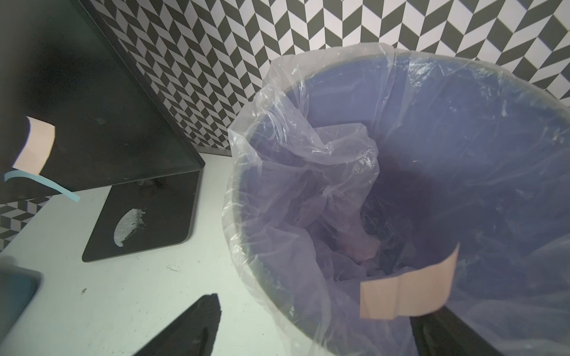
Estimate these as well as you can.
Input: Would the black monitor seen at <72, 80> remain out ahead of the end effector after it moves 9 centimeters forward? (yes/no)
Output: yes
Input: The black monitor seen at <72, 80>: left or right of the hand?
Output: left
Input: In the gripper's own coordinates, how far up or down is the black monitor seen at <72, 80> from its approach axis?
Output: up by 8.6 centimeters
